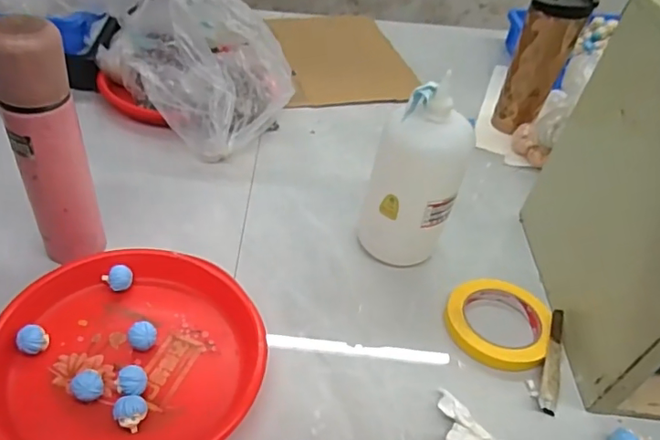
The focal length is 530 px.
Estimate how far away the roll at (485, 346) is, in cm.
55.4
